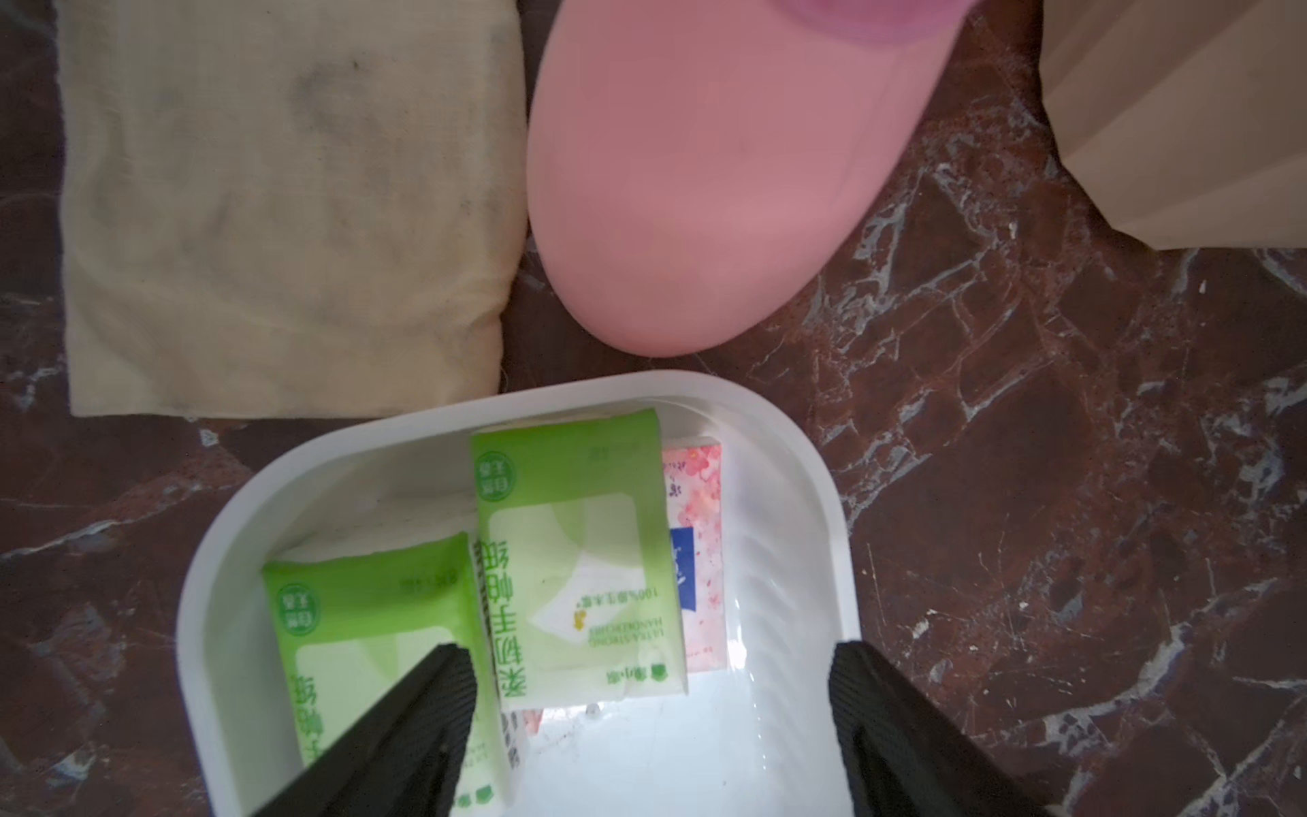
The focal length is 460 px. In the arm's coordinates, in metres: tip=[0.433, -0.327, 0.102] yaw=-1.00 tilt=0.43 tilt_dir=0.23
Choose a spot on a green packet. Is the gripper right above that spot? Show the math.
Green packet: pixel (574, 554)
Spot straight below the gripper: (635, 605)
Gap right in the picture: about -0.015 m
Gap up in the picture: about 0.013 m
Picture right, in the arm's axes = (cos(yaw), sin(yaw)) = (cos(-1.00), sin(-1.00)) = (0.540, -0.841)
Picture up, in the arm's axes = (-sin(yaw), cos(yaw)) = (0.841, 0.540)
Move = gap right * picture right + gap up * picture up = -0.015 * (0.540, -0.841) + 0.013 * (0.841, 0.540) = (0.003, 0.020) m
Target = tip + move = (0.433, -0.327) + (0.003, 0.020) = (0.436, -0.307) m
Distance to move = sqrt(0.003^2 + 0.020^2) = 0.02022 m
Lined up (within 0.02 m)? 0.02022 >= 0.02, so no
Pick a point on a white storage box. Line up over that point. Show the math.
White storage box: pixel (732, 747)
Spot straight below the gripper: (635, 605)
Gap right in the picture: about 0.048 m
Gap up in the picture: about -0.089 m
Picture right, in the arm's axes = (cos(yaw), sin(yaw)) = (cos(-1.00), sin(-1.00)) = (0.540, -0.841)
Picture up, in the arm's axes = (-sin(yaw), cos(yaw)) = (0.841, 0.540)
Move = gap right * picture right + gap up * picture up = 0.048 * (0.540, -0.841) + (-0.089) * (0.841, 0.540) = (-0.049, -0.088) m
Target = tip + move = (0.433, -0.327) + (-0.049, -0.088) = (0.384, -0.415) m
Distance to move = sqrt((-0.049)^2 + (-0.088)^2) = 0.101 m
Already lined up (within 0.02 m)? 0.101 >= 0.02, so no
